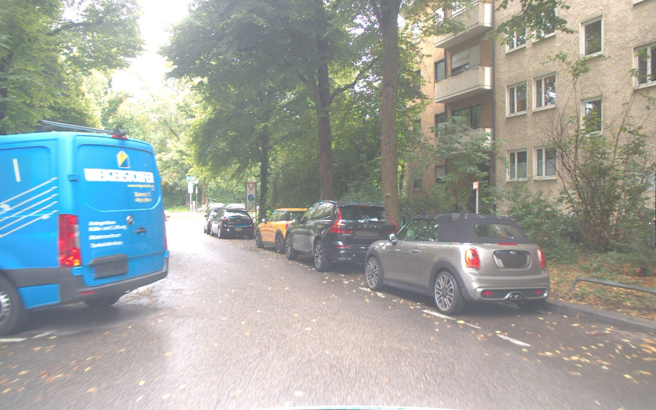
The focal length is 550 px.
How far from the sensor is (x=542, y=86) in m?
23.5

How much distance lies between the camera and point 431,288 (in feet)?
28.3

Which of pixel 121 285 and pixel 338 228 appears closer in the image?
pixel 121 285

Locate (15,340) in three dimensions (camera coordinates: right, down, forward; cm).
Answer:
(-360, 150, 625)

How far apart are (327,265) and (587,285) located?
5.88 metres

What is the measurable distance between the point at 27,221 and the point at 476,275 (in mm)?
5736

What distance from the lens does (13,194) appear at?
6.39 meters

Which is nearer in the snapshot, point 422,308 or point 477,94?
point 422,308

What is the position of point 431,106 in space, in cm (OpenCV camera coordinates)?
(558, -520, 3151)

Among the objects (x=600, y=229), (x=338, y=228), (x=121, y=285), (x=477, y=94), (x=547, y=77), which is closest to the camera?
(x=121, y=285)

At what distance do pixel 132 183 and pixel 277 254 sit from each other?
10.3 m

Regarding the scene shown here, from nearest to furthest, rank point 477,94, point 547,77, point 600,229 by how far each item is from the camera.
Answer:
point 600,229, point 547,77, point 477,94

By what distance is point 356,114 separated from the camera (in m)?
28.6

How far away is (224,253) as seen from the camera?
17.3m

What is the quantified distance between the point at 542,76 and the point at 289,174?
1276 cm

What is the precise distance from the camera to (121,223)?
22.5 feet

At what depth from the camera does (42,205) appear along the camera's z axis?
6.27m

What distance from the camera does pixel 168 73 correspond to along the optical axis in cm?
2203

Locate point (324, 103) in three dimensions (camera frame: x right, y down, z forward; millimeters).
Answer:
(-352, -3835, 22559)

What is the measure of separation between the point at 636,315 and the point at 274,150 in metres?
26.6

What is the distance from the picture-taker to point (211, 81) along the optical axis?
21648mm

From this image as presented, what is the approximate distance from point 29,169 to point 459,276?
559 cm

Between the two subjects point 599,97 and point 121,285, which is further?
point 599,97
